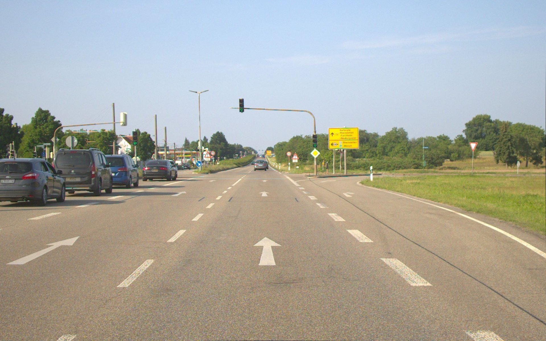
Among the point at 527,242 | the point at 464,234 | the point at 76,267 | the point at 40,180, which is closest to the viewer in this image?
the point at 76,267

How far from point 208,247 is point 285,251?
5.08ft

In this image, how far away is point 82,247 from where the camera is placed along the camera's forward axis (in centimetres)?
1582

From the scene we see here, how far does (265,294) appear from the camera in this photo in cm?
1051

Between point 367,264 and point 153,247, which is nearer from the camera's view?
point 367,264

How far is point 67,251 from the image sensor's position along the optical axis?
1519cm

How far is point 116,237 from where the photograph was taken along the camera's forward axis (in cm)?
1787

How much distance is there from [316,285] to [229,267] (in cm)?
212

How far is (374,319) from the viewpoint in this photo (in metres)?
9.19

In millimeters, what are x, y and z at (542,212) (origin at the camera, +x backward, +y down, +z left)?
(-24135, 1124, -6711)

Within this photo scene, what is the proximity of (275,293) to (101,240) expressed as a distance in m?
7.13

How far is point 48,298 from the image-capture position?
10255 mm

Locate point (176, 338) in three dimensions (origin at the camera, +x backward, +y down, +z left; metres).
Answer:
(-8.10, 1.42, 0.79)

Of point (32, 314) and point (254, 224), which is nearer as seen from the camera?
point (32, 314)

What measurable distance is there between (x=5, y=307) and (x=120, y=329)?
1.91 metres

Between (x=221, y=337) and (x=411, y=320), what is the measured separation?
1.88m

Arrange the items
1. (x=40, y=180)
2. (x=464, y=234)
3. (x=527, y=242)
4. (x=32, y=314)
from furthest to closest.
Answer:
(x=40, y=180)
(x=464, y=234)
(x=527, y=242)
(x=32, y=314)

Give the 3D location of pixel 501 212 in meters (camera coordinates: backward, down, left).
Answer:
(-25.93, 1.19, -6.12)

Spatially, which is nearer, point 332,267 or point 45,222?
point 332,267

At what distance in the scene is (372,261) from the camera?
46.3ft

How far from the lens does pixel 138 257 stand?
558 inches

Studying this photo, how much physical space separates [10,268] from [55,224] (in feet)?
26.9

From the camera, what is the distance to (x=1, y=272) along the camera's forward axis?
12453mm
